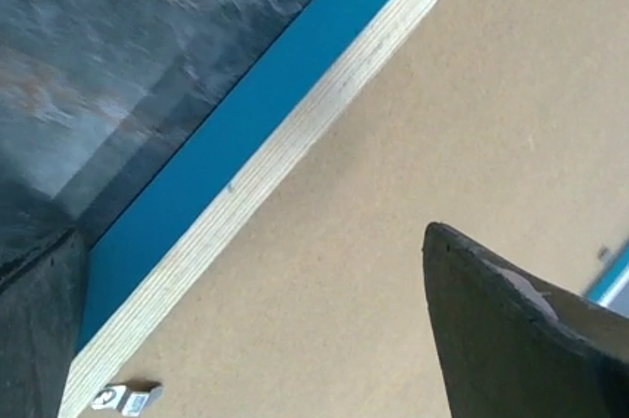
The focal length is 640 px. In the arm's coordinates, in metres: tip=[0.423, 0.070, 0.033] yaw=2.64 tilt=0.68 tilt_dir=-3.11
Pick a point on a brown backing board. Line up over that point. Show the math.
Brown backing board: pixel (523, 131)
Where the gripper would land: (233, 220)
Gap right in the image ≈ 0.142 m
Gap up in the image ≈ -0.028 m (as if seen from straight overhead; perspective puts the point's pixel above the landing spot)
Image right, in the arm's axes = (cos(yaw), sin(yaw)) = (cos(2.64), sin(2.64)) = (-0.877, 0.481)
Image up, in the arm's axes = (-sin(yaw), cos(yaw)) = (-0.481, -0.877)
Move = gap right × image right + gap up × image up = 0.142 × (-0.877, 0.481) + (-0.028) × (-0.481, -0.877) = (-0.111, 0.093) m
Goal = tip + move = (0.423, 0.070) + (-0.111, 0.093) = (0.312, 0.163) m
Length of the move = √((-0.111)² + 0.093²) = 0.145 m
Lined up before moving (within 0.02 m)? 0.145 ≥ 0.02, so no
